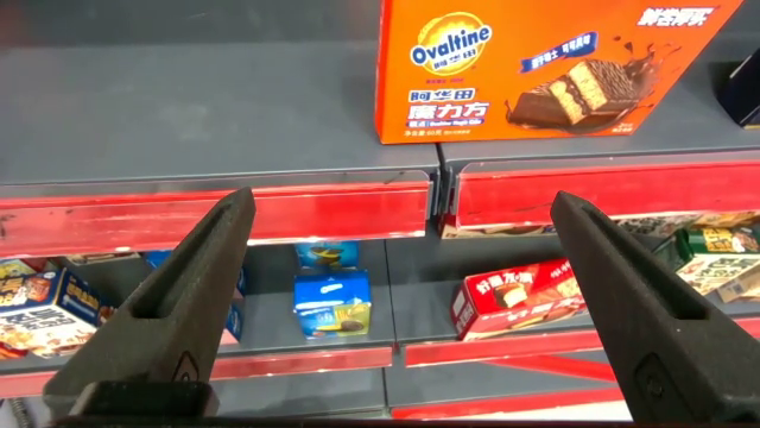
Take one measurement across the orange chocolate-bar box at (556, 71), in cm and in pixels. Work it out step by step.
Actual span: about 17.9 cm
Endpoints: (378, 71), (683, 71)
Span in pixels = 683 - 378 = 305 px
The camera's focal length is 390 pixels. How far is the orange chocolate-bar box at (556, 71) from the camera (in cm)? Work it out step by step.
Depth = focal length * actual span / span in pixels = 390 * 17.9 / 305 = 22.9 cm
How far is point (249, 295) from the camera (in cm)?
65.6
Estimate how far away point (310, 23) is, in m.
0.336
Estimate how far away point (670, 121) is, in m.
0.281
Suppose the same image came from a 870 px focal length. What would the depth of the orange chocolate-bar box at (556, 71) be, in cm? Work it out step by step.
Depth = focal length * actual span / span in pixels = 870 * 17.9 / 305 = 51.1 cm
